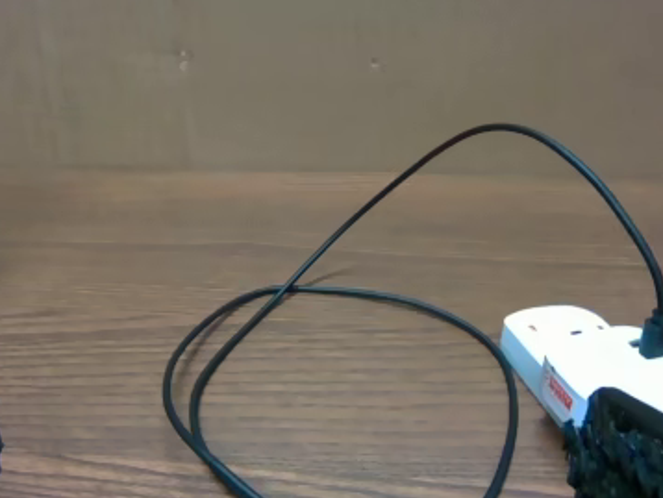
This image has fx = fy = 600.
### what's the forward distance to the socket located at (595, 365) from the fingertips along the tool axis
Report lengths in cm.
15.7

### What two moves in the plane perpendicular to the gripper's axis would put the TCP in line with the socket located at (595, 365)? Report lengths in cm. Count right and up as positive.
14.4, -12.3

